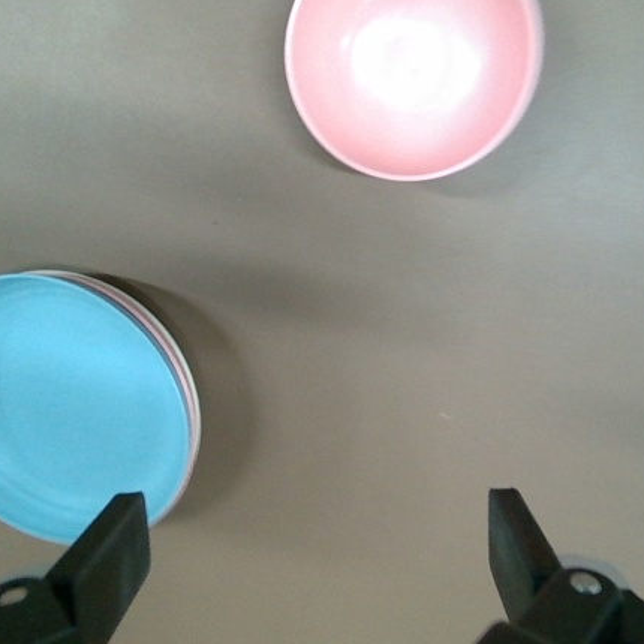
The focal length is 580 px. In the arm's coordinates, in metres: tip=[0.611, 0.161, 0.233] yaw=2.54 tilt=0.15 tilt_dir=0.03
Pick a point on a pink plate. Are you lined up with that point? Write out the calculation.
Pink plate: pixel (412, 38)
Going straight down, the gripper lands at: (382, 302)
Gap right in the image ≈ 0.020 m
Gap up in the image ≈ 0.169 m
Image right, in the arm's axes = (cos(yaw), sin(yaw)) = (cos(2.54), sin(2.54)) = (-0.824, 0.566)
Image up, in the arm's axes = (-sin(yaw), cos(yaw)) = (-0.566, -0.824)
Move = gap right * image right + gap up * image up = 0.020 * (-0.824, 0.566) + 0.169 * (-0.566, -0.824) = (-0.112, -0.128) m
Target = tip + move = (0.611, 0.161) + (-0.112, -0.128) = (0.499, 0.033) m
Distance to move = sqrt((-0.112)^2 + (-0.128)^2) = 0.170 m
Lined up (within 0.02 m)? 0.170 >= 0.02, so no
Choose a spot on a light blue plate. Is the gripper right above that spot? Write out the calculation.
Light blue plate: pixel (53, 412)
Going straight down, the gripper lands at: (382, 302)
Gap right in the image ≈ -0.239 m
Gap up in the image ≈ -0.081 m
Image right, in the arm's axes = (cos(yaw), sin(yaw)) = (cos(2.54), sin(2.54)) = (-0.824, 0.566)
Image up, in the arm's axes = (-sin(yaw), cos(yaw)) = (-0.566, -0.824)
Move = gap right * image right + gap up * image up = -0.239 * (-0.824, 0.566) + (-0.081) * (-0.566, -0.824) = (0.243, -0.069) m
Target = tip + move = (0.611, 0.161) + (0.243, -0.069) = (0.854, 0.092) m
Distance to move = sqrt(0.243^2 + (-0.069)^2) = 0.253 m
Lined up (within 0.02 m)? 0.253 >= 0.02, so no
